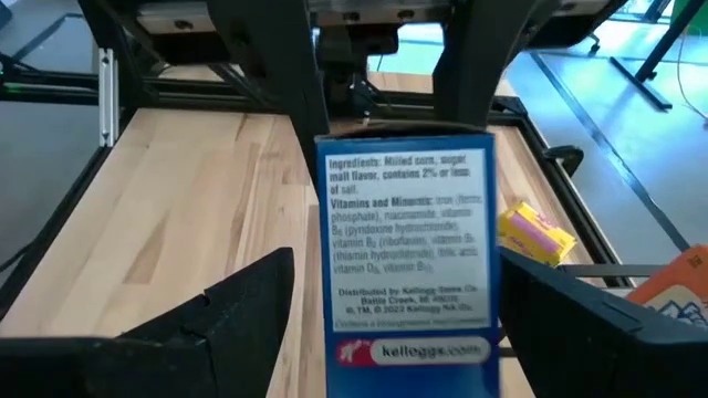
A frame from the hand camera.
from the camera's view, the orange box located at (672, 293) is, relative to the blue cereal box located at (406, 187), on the right.
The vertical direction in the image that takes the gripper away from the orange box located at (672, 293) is up.
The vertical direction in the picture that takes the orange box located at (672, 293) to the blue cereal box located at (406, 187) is up.
